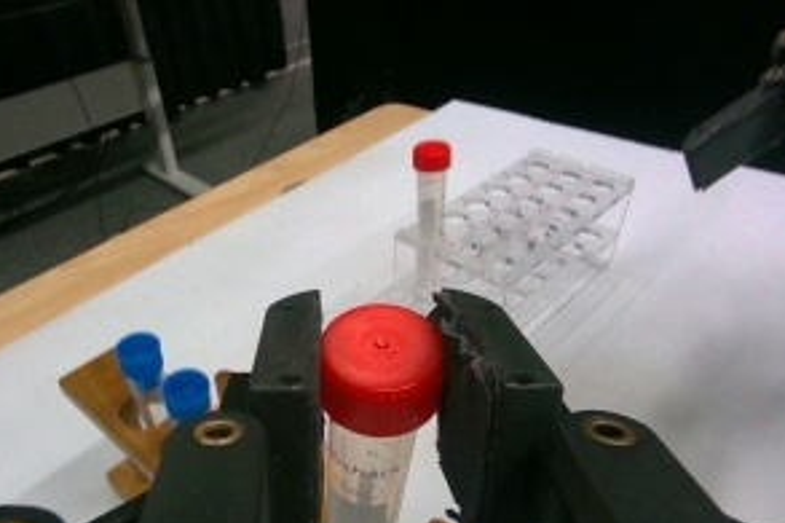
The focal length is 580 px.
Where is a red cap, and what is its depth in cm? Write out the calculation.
Location: (381, 344)
Opposite edges: (383, 304), (383, 435)
Size in pixels = 435 - 304 = 131 px
Physical size ≈ 2.0 cm
Distance from the camera = focal length * physical size / size in pixels = 580 * 2.0 / 131 = 8.9 cm
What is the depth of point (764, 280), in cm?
41.2
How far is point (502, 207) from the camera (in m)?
0.375
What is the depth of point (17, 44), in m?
1.669
